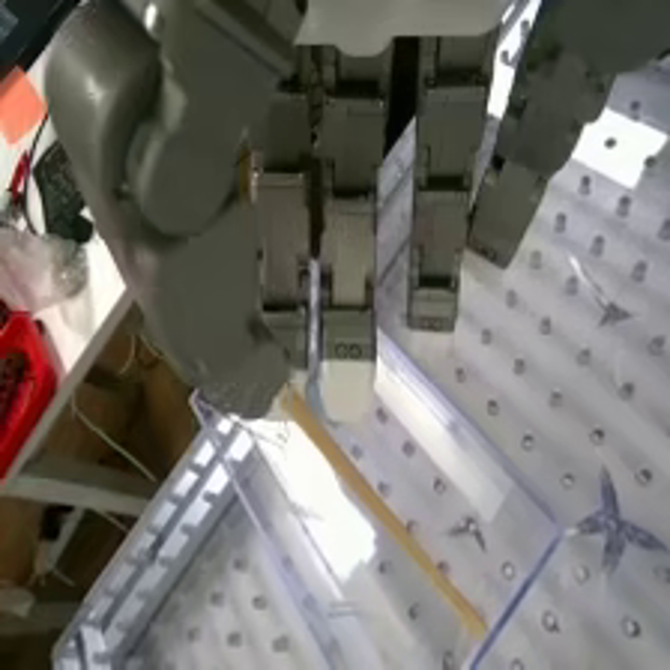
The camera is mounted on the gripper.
3D dist the spot at (x=408, y=506) to the spot at (x=593, y=590):
10.2 centimeters.
3D dist the spot at (x=599, y=575) to the spot at (x=25, y=342):
68.6 centimeters.
3D dist the spot at (x=396, y=207) to the spot at (x=653, y=363):
18.8 centimeters.
further back: the spot at (x=267, y=474) or the spot at (x=653, y=363):
The spot at (x=267, y=474).
depth difference (the spot at (x=396, y=207) farther than the spot at (x=599, y=575)):
12.2 centimeters.
the spot at (x=593, y=590) distance from viewpoint:
20.8 centimeters.
